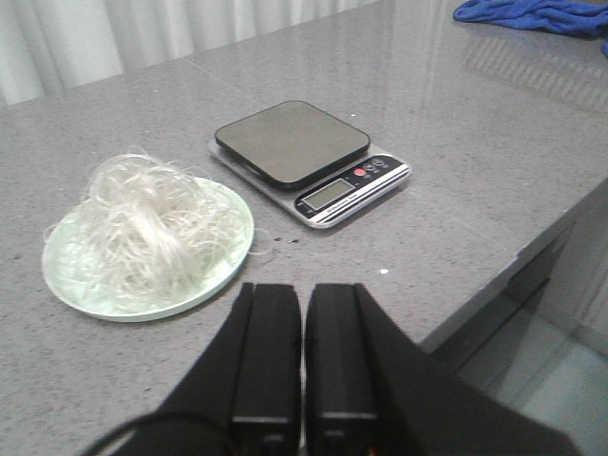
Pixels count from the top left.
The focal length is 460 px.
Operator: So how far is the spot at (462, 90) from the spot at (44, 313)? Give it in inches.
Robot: 23.6 inches.
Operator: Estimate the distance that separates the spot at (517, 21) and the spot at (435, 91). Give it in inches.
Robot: 13.9 inches.
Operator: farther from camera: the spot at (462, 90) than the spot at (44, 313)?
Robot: Yep.
